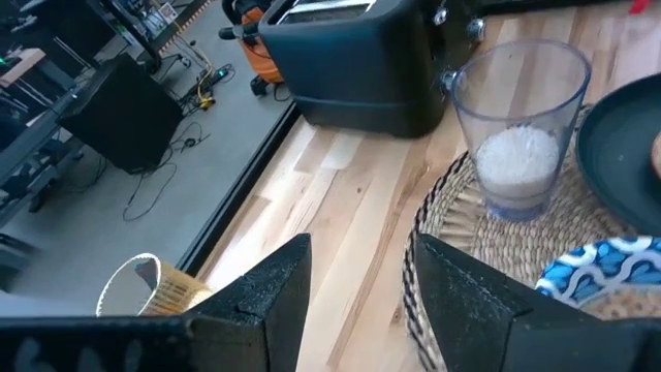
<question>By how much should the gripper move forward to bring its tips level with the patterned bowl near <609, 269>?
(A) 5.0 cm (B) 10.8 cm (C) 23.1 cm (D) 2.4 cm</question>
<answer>B</answer>
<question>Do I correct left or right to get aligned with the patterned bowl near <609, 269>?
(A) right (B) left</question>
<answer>A</answer>
